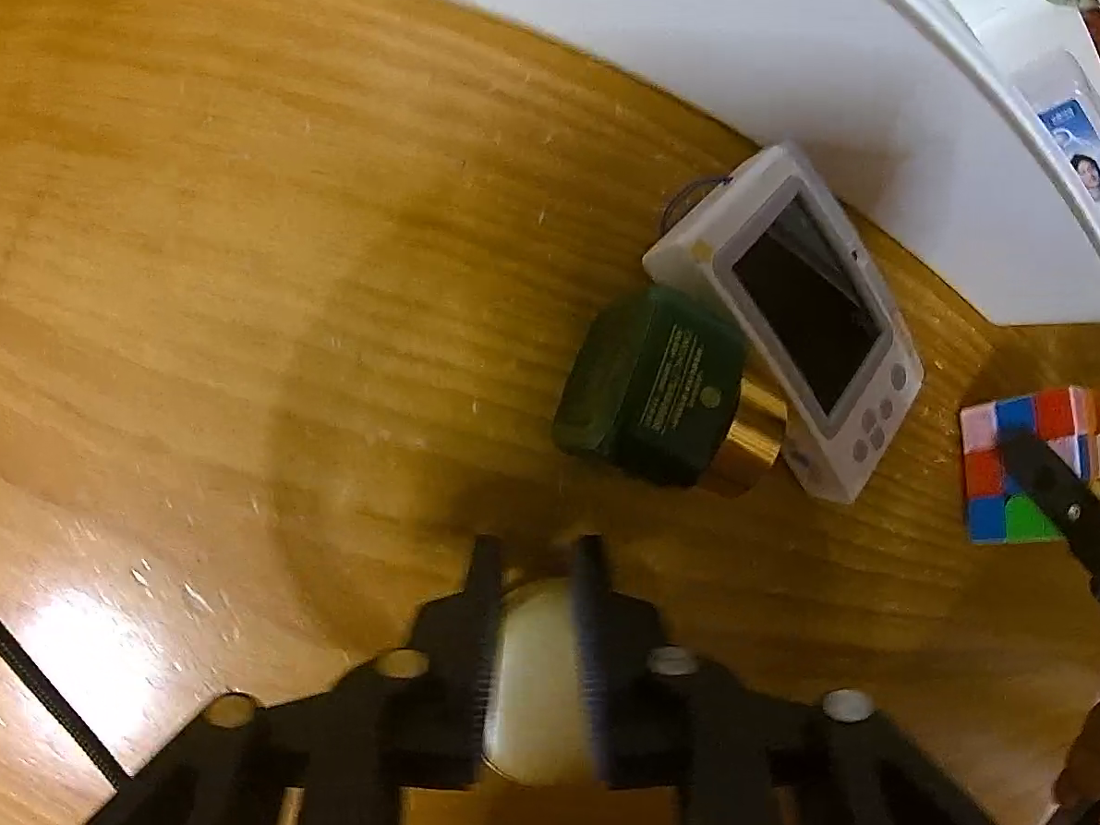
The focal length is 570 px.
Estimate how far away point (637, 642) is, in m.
0.084
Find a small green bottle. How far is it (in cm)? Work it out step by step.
Location: (658, 401)
Edges: (649, 482), (711, 311)
Size in pixels = sqrt((711 - 649)^2 + (482 - 311)^2) = 182 px
Physical size: about 3.6 cm
Distance = focal length * physical size / size in pixels = 570 * 3.6 / 182 = 11.3 cm
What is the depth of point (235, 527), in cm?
11.8
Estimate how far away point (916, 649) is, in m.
0.175
